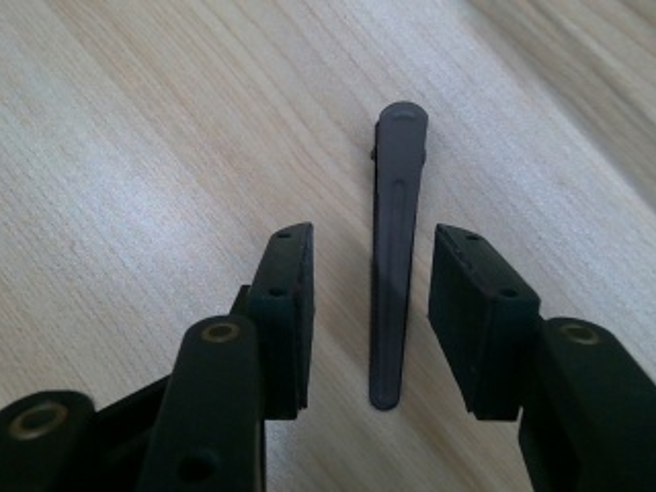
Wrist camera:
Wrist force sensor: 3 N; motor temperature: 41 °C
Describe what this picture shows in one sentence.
A slim dark hair clip lies on a light wood-grain surface between the two black fingers of a robot gripper.
How far from the camera would you say the point at (31, 189) is?
12.9 cm
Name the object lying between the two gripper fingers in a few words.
A dark hair clip
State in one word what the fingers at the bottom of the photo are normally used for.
Gripping
Looking at this photo, what's the depth of the point at (275, 411)?
7.5 cm
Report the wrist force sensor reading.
The wrist force sensor reads 3 N.
distance camera the slim dark hair clip at pixel (392, 255)
11.6 cm
